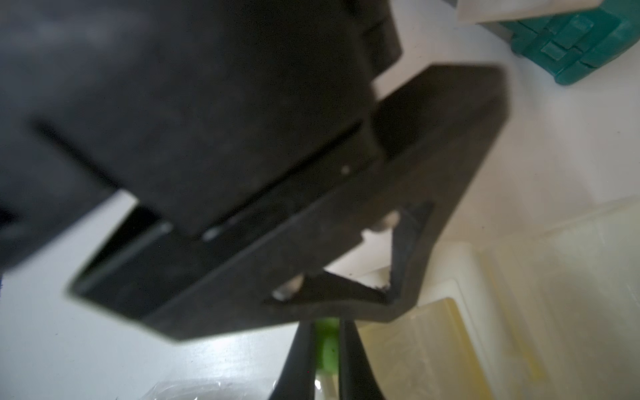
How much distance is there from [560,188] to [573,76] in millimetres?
94

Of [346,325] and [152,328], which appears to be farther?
[346,325]

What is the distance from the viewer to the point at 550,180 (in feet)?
0.616

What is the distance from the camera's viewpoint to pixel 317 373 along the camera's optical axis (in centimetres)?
8.5

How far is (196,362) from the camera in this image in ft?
0.543

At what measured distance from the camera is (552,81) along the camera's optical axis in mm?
207

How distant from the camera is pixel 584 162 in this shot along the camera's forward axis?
19.0 cm

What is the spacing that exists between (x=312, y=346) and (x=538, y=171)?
0.750 feet

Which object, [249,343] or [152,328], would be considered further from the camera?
[249,343]

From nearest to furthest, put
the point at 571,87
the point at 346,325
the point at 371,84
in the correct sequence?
the point at 371,84 < the point at 346,325 < the point at 571,87

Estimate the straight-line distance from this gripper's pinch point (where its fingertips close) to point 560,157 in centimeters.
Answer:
24.0

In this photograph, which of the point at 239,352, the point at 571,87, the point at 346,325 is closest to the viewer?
the point at 346,325

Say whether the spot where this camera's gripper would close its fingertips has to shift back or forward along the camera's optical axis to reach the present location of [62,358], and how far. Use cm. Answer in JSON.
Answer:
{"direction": "forward", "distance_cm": 7.4}

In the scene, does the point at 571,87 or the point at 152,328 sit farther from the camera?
the point at 571,87

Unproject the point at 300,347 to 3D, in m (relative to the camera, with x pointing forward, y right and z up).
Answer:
(0.074, -0.007, -0.046)

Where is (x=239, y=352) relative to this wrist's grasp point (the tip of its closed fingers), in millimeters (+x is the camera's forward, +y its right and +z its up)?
(71, -62, -56)

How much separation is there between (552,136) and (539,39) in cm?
7.9

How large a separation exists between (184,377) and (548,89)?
378 mm

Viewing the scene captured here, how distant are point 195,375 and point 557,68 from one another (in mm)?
383

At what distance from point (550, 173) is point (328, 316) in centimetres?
23.1

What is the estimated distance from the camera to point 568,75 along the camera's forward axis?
0.196 metres

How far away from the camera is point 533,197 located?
0.607 feet

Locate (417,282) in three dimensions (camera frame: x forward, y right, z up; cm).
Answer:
(7.9, 3.4, -2.8)

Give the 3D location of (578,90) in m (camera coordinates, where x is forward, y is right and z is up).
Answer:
(0.205, 0.235, 0.091)

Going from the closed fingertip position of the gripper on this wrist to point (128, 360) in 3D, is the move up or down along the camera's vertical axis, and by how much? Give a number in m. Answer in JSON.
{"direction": "down", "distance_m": 0.062}

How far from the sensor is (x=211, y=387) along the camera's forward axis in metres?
0.162

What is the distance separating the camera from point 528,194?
0.608ft
